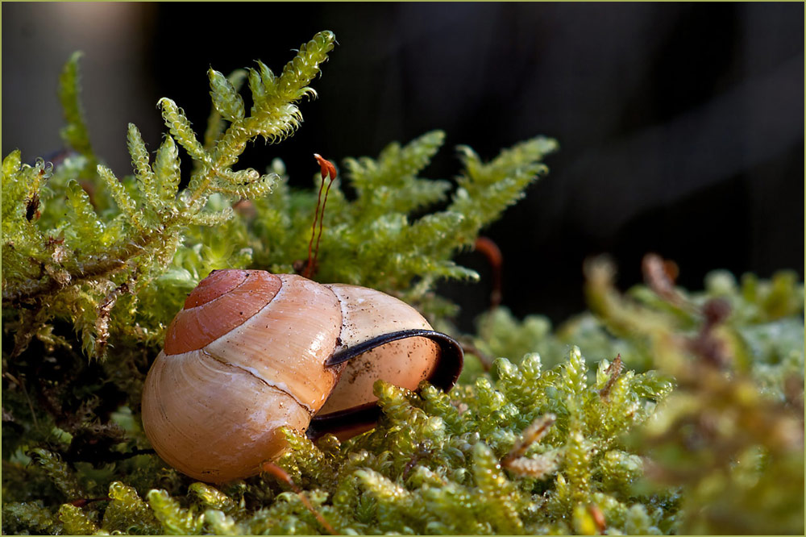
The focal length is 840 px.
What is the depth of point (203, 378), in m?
0.052
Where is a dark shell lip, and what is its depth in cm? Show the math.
Position in the image: (372, 409)
Edges: (306, 433), (454, 339)
Apparent size = √((454 − 306)² + (433 − 339)²) = 175 px
Actual size ≈ 1.2 cm
Distance from the camera = focal length × actual size ÷ apparent size = 840 × 1.2 ÷ 175 = 5.8 cm
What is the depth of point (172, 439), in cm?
5.2
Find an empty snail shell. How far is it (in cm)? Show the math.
Position in the image: (280, 367)
Edges: (143, 405), (450, 338)
Apparent size = √((450 − 143)² + (405 − 338)²) = 314 px
Actual size ≈ 2.0 cm
Distance from the camera = focal length × actual size ÷ apparent size = 840 × 2.0 ÷ 314 = 5.4 cm
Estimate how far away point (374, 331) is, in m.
0.055
